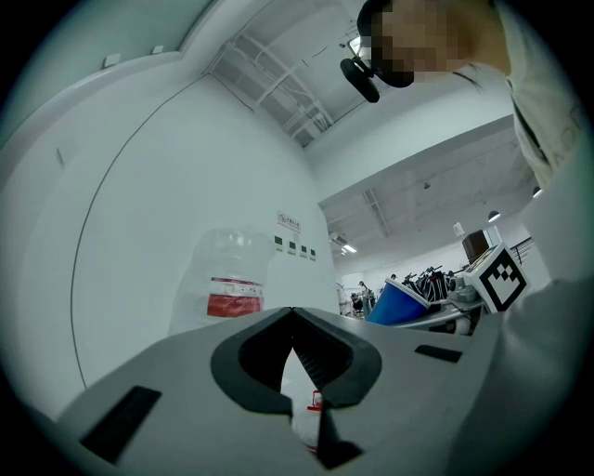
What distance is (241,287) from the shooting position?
37.3cm

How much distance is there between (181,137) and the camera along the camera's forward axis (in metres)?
0.556

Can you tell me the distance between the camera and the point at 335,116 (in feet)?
6.206

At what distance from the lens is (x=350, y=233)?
530.3cm

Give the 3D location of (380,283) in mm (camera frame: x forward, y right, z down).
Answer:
(5594, 3782, 2077)

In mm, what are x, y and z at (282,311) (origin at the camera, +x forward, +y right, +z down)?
(95, -10, 55)

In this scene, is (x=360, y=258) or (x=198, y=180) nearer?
(x=198, y=180)

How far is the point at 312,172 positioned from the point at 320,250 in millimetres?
1279

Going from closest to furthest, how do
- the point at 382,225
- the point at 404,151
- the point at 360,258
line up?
the point at 404,151 → the point at 382,225 → the point at 360,258

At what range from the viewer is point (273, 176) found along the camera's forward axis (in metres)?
1.164

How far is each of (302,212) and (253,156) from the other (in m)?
0.667

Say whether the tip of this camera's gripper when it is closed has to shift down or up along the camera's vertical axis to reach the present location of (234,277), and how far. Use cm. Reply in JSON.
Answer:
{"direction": "down", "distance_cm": 6.2}

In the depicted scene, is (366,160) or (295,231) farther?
(366,160)

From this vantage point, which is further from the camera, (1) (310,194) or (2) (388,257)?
(2) (388,257)

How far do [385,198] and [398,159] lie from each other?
2941mm

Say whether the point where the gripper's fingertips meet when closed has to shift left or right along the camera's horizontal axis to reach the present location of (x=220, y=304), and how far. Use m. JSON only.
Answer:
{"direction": "left", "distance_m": 0.208}

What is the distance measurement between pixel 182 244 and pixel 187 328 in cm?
33.1

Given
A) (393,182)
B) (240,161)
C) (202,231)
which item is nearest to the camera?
(202,231)

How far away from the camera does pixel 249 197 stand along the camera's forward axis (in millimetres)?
861

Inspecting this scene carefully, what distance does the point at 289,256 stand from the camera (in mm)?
984

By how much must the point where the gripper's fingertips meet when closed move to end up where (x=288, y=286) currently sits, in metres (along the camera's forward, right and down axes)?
(0.769, -0.060, 0.270)

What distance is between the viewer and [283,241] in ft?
3.248

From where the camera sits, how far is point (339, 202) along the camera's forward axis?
1740 mm

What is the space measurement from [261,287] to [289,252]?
55.8 cm

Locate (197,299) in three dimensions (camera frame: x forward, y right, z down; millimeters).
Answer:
(321, -274, 174)

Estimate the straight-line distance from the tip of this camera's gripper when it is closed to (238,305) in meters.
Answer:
0.317

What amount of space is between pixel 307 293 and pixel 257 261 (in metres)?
0.690
